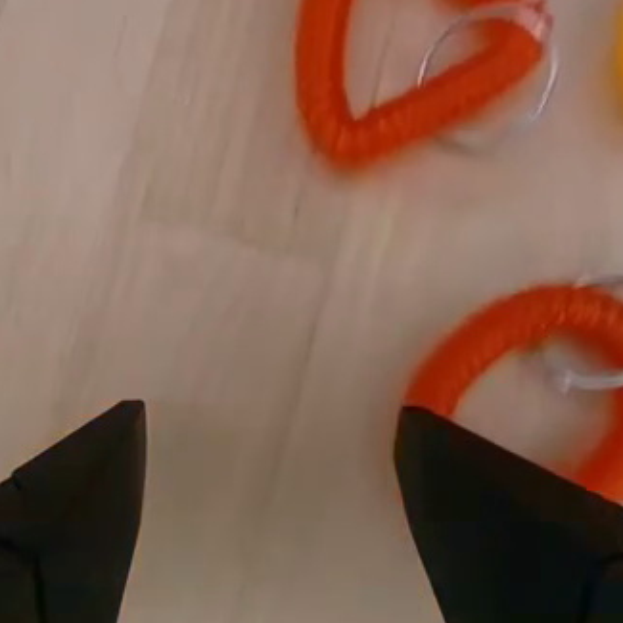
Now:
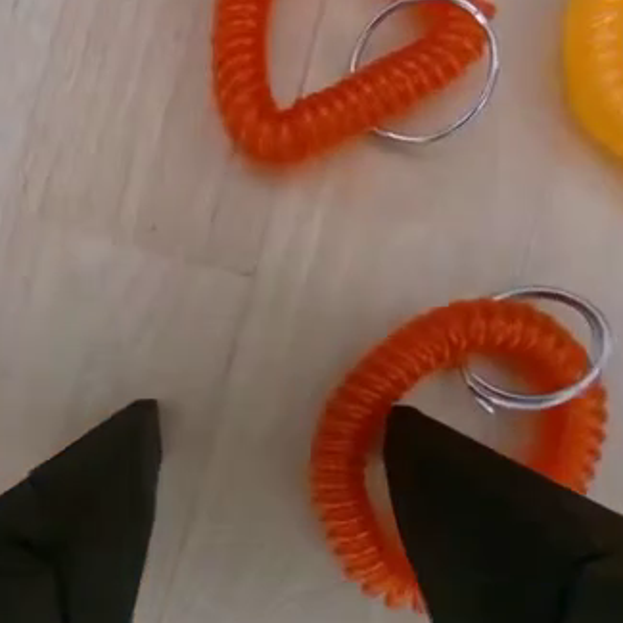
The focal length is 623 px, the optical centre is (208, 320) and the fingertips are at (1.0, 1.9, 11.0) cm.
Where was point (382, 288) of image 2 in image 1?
[452, 276]
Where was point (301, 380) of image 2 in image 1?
[378, 360]
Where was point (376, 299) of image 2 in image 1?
[447, 287]
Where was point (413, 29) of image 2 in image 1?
[476, 42]
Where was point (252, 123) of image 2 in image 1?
[330, 130]
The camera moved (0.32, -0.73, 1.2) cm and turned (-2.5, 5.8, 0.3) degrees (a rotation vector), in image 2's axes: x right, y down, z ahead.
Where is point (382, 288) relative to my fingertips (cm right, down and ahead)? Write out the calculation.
In image 1: (452, 276)
Lens distortion: small
Without the rotation = (452, 276) rotated by (2.5, -5.8, -0.3) degrees = (382, 249)
Parallax in y = 249 − 288 = -39 px
Pixels from centre = 249 − 320 = -71 px
Depth = (focal length × move down − pixels from centre × move ahead) / parallax = (623 × (-0.73) − (-71) × 1.2) / (-39) = (-454.79 − (-85.2)) / (-39) = -369.59 / (-39) = 9.5 cm
Right of the camera = (x − centre x) × depth / focal length = (382 − 208) × 9.5 / 623 = 2.7 cm
Down from the camera = (y − centre y) × depth / focal length = (288 − 320) × 9.5 / 623 = -0.5 cm
Offset = (right, down, depth) − fingertips = (2.7, -0.5, 9.5) − (1.0, 1.9, 11.0) = (1.7, -2.4, -1.5) cm
Is that point where the fingertips would close? no
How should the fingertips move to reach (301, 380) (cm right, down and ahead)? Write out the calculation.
In image 1: (378, 360)
Lens distortion: small
Without the rotation = (378, 360) rotated by (2.5, -5.8, -0.3) degrees = (312, 331)
Parallax in y = 331 − 380 = -49 px
Pixels from centre = 331 − 320 = 11 px
Depth = (focal length × move down − pixels from centre × move ahead) / parallax = (623 × (-0.73) − 11 × 1.2) / (-49) = (-454.79 − 13.2) / (-49) = -467.99 / (-49) = 9.6 cm
Right of the camera = (x − centre x) × depth / focal length = (301 − 208) × 9.6 / 623 = 1.4 cm
Down from the camera = (y − centre y) × depth / focal length = (380 − 320) × 9.6 / 623 = 0.9 cm
Offset = (right, down, depth) − fingertips = (1.4, 0.9, 9.6) − (1.0, 1.9, 11.0) = (0.4, -1.0, -1.4) cm
Is that point where the fingertips would close? maybe
